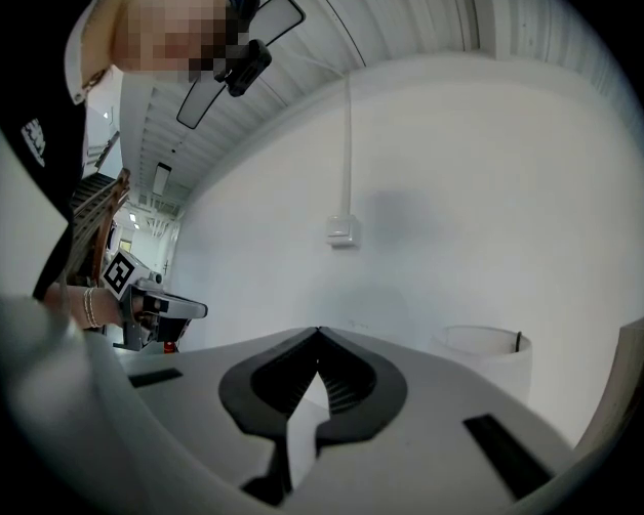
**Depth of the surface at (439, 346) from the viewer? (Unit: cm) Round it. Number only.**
28

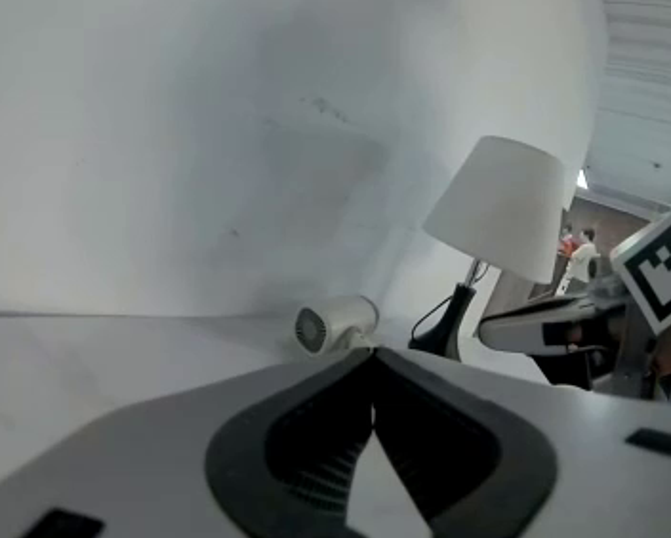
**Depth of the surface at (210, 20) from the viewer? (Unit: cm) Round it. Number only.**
22

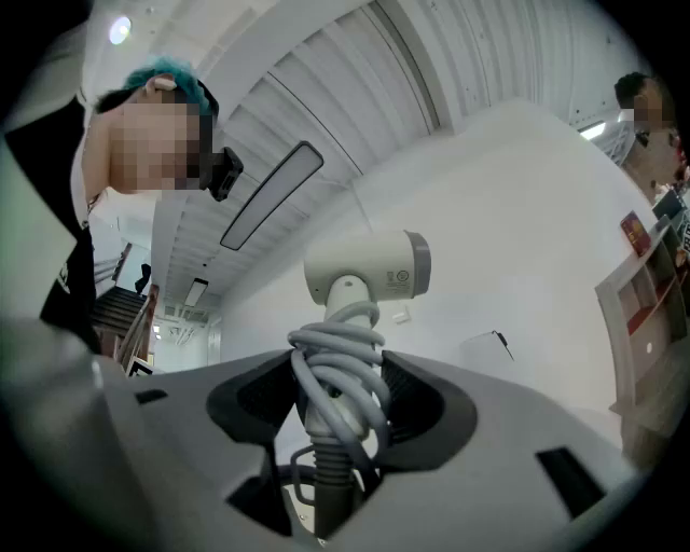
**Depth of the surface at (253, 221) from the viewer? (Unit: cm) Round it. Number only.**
114

